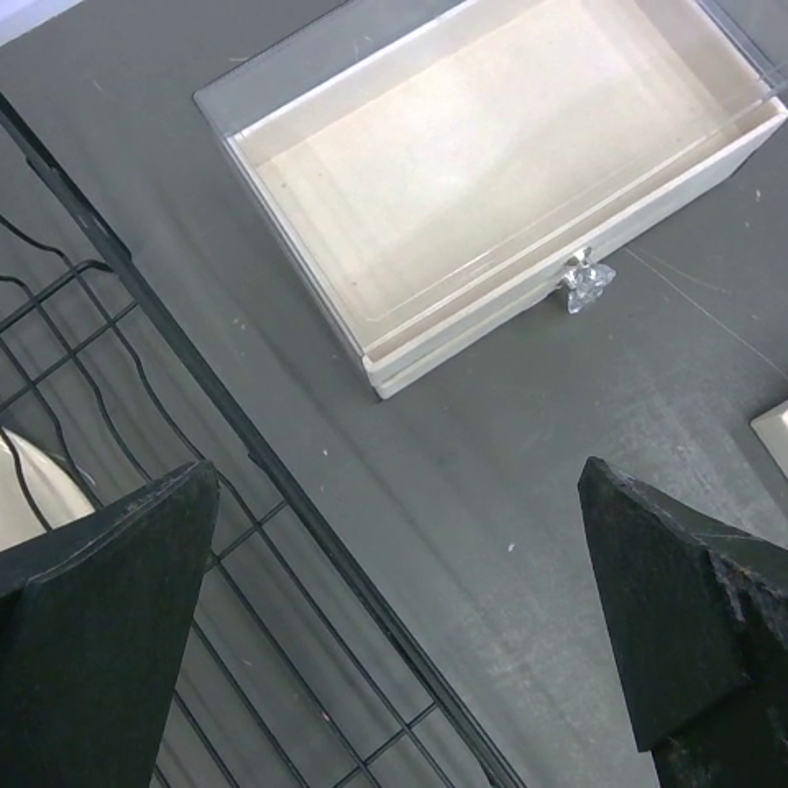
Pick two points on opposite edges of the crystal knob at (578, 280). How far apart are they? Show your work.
True span ≈ 1.9 cm
Edges: (567, 269), (596, 296)
Apparent span = √((596 - 567)² + (296 - 269)²) = 40 px
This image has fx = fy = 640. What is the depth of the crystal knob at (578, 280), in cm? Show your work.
Distance = focal length · true span / apparent span = 640 · 1.9 / 40 = 30.4 cm
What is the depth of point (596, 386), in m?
0.34
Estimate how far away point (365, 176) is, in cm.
32.0
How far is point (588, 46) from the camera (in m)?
0.33
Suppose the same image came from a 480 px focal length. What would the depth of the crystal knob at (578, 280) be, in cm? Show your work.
Distance = focal length · true span / apparent span = 480 · 1.9 / 40 = 22.8 cm
